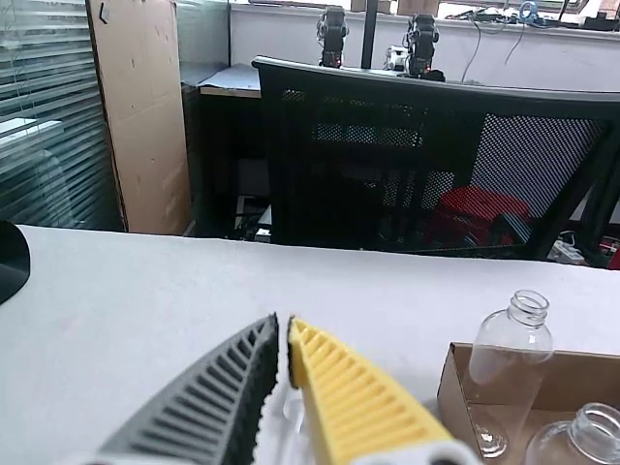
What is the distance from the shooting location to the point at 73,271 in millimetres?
493

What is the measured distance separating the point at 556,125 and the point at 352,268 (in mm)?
445

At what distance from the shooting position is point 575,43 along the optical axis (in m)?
1.869

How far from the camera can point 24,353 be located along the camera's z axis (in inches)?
14.98

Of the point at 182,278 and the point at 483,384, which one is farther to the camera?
the point at 182,278

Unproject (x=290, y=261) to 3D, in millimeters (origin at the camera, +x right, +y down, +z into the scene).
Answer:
(-26, 32, 512)

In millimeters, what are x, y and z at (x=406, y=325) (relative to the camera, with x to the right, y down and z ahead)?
(91, 89, 422)

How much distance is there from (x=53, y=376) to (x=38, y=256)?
223mm

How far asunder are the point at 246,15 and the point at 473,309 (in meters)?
2.003

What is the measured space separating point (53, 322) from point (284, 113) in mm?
491

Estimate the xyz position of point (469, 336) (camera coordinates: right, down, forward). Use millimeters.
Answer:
(146, 96, 407)

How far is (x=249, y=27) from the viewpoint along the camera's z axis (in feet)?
6.799

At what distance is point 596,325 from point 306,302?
293 mm

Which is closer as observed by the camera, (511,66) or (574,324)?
(574,324)

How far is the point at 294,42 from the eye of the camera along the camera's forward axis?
2.081 metres

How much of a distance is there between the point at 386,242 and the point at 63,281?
1.859 ft

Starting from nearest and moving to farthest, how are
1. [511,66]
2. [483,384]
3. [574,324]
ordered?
[483,384] < [574,324] < [511,66]

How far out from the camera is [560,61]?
1910 millimetres

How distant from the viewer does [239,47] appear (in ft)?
6.950

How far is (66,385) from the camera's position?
0.344 meters

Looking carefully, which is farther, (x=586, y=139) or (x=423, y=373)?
(x=586, y=139)

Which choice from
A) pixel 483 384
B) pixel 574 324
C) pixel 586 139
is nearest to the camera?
pixel 483 384

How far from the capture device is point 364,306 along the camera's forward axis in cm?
44.6
